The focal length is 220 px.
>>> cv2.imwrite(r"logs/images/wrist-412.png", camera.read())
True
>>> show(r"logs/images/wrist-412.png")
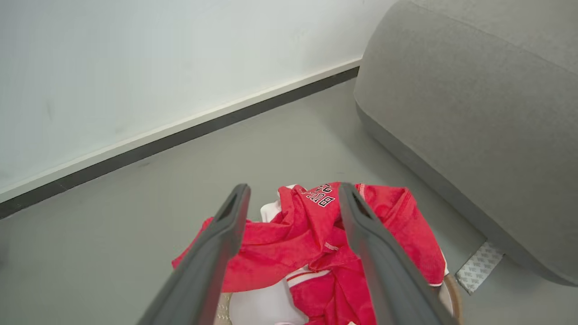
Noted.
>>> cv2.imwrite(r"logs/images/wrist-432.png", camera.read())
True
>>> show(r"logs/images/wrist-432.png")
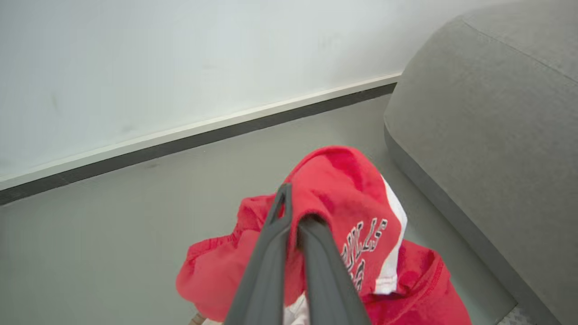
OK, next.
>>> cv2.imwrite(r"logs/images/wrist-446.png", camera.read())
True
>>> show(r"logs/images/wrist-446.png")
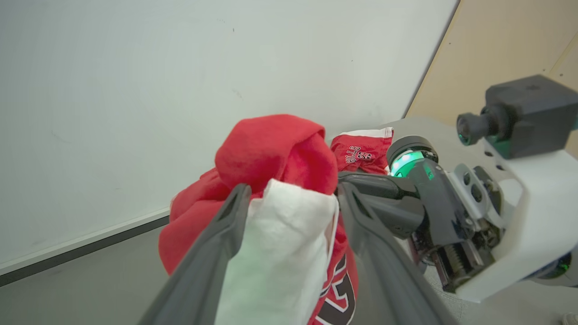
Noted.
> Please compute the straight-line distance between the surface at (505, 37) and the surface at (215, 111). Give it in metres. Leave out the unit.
1.467
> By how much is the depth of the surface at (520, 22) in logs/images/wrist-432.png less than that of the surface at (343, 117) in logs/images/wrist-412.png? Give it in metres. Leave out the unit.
0.406
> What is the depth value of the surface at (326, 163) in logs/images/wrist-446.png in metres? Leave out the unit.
0.122
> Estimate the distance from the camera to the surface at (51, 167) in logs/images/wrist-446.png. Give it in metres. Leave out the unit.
0.463
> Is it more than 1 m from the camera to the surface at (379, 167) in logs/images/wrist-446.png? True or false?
false
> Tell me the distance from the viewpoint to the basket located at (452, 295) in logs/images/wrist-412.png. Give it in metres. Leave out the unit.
0.264
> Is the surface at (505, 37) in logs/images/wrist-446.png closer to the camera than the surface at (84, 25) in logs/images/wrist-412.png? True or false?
false
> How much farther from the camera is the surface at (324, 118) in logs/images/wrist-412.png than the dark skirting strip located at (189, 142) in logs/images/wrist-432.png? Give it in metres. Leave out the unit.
0.100
